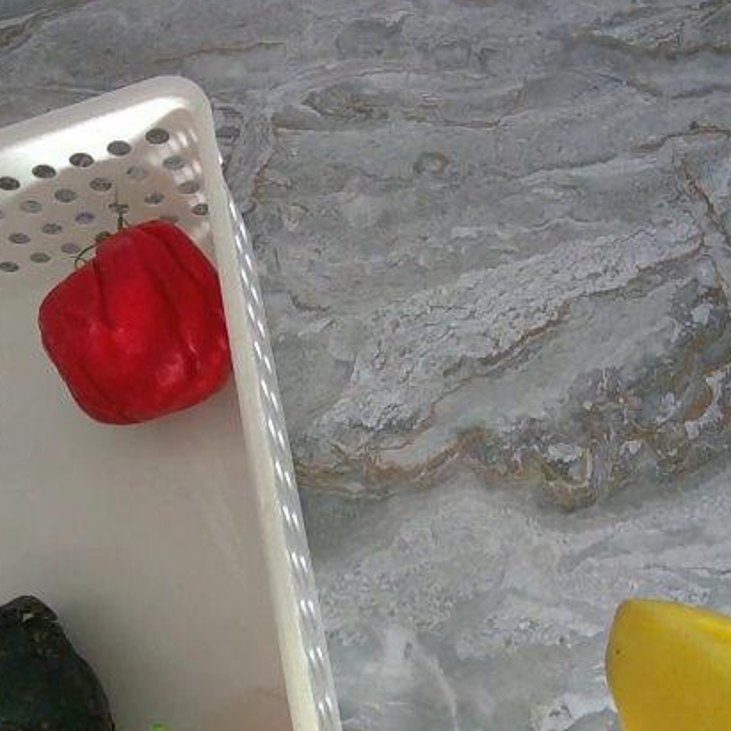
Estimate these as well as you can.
<question>Estimate the vertical offset, in the end effector's frame, from the end-effector axis to the black avocado.</question>
<answer>Down 4.3 inches</answer>
<question>How far left or right should I steer the arm to line up with the red pepper?</question>
<answer>Left 1.9 inches</answer>
<question>Does the end effector need a leftward or rightward shift to align with the black avocado?</question>
<answer>Left</answer>
<question>How far away from the viewer does the red pepper sit?</question>
<answer>~8.7 inches</answer>
